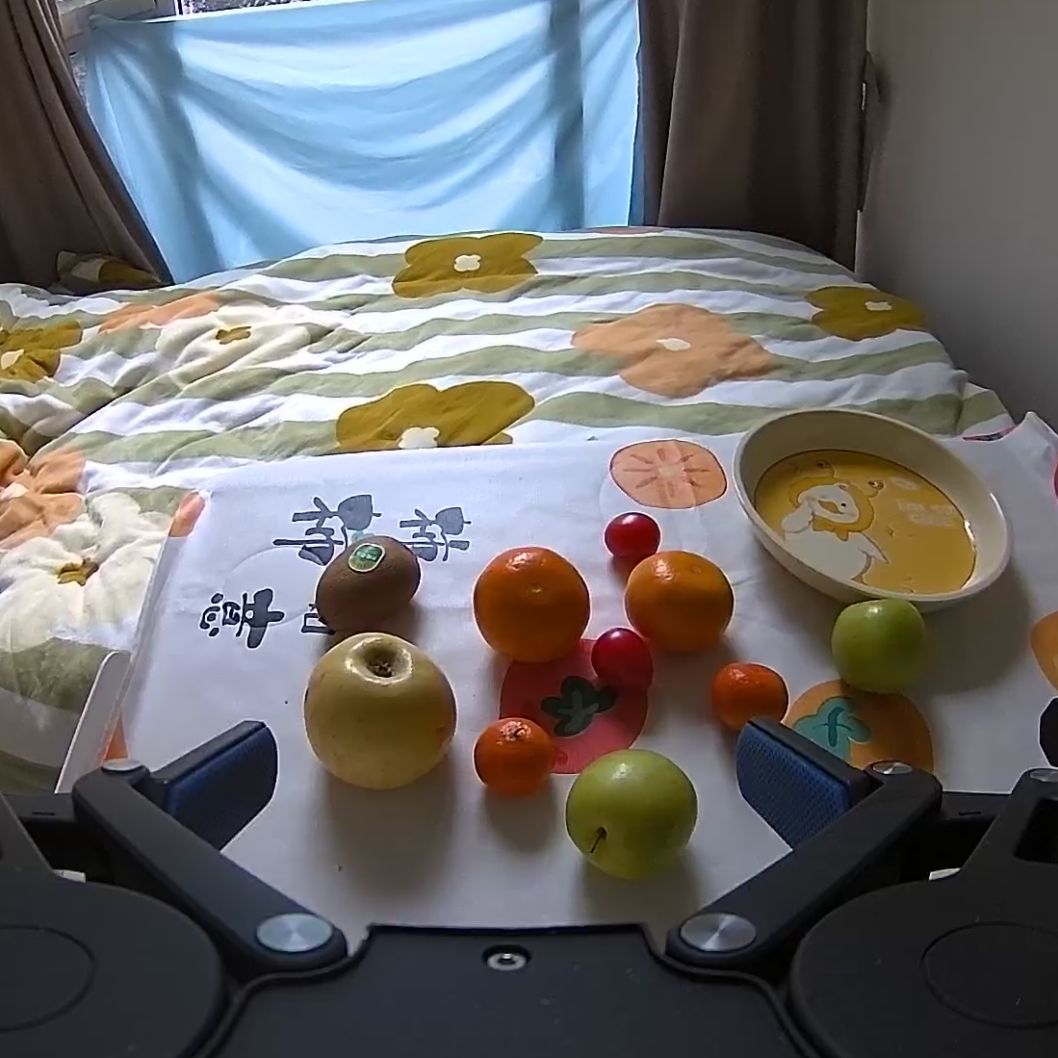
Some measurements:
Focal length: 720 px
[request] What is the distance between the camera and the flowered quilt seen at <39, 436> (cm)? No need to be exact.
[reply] It's about 96 cm away.
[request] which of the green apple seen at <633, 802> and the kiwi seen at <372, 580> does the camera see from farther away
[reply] The kiwi sits farther back.
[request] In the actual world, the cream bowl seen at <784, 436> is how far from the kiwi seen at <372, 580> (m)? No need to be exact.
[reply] Estimated: 0.31 m.
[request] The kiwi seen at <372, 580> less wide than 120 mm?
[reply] Yep.
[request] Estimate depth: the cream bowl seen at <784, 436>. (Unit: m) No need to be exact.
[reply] It's about 0.49 m away.
